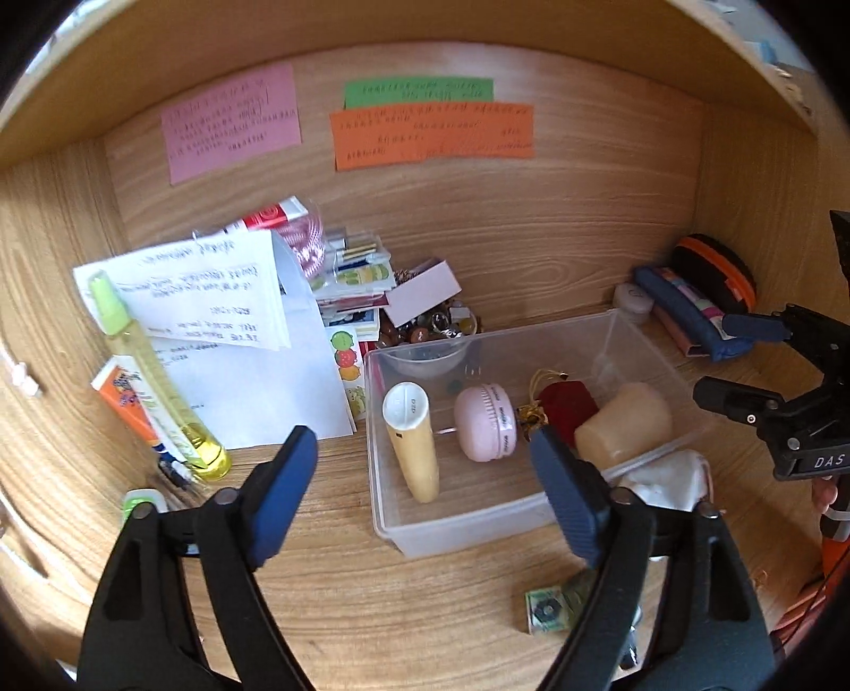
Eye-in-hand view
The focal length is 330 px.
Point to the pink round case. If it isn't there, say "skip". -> (485, 422)
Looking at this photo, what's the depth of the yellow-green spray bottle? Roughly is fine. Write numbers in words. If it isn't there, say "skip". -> nineteen centimetres
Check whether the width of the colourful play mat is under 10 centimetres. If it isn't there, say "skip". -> skip
